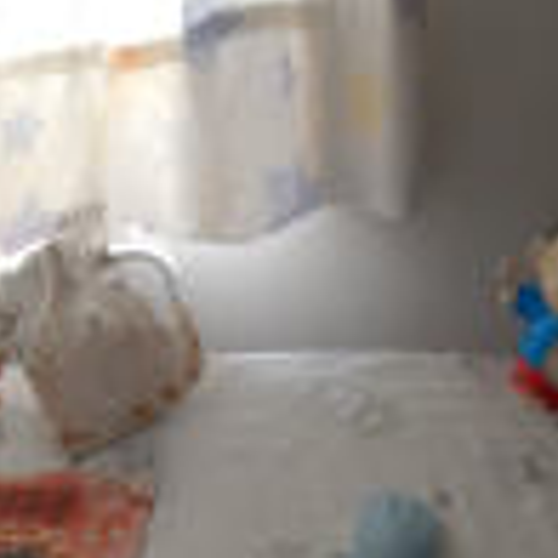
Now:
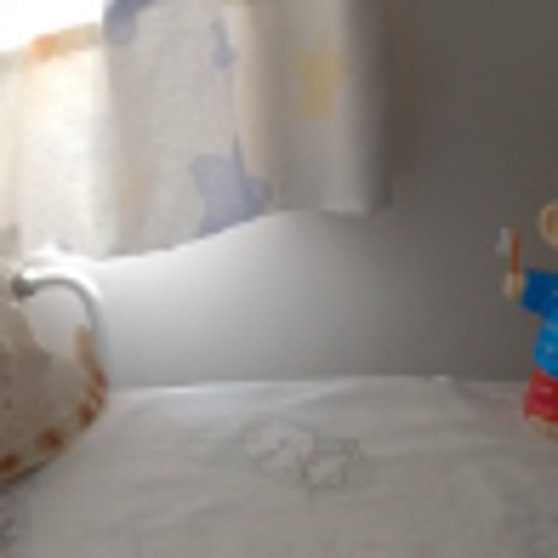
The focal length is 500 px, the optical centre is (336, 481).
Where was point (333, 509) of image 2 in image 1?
[378, 447]
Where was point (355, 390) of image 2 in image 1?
[390, 361]
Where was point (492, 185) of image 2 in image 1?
[504, 191]
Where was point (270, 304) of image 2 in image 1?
[317, 278]
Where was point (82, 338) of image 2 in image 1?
[182, 314]
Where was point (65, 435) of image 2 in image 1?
[179, 390]
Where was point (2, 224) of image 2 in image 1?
[81, 202]
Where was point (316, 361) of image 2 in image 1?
[352, 325]
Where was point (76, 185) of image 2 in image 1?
[162, 181]
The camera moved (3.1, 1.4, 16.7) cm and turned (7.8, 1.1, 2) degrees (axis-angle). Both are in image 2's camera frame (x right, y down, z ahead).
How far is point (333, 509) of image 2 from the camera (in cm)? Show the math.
Match in image 1: (378, 447)
Lens distortion: small
With the camera's turn undone = (378, 447) rotated by (-7.8, -1.1, -2) degrees = (368, 514)
Disparity in x = 368 - 333 = 35 px
Pixels from centre = 368 - 336 = 32 px
Depth = (focal length * move right - pixels from centre * move ahead) / disparity = (500 * 3.1 - 32 * 16.7) / 35 = (1550 - 534.4) / 35 = 1015.6 / 35 = 29.0 cm
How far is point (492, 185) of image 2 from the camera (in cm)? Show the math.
Match in image 1: (504, 191)
Lens distortion: too large to triangulate
Estimated depth ~ 52.4 cm
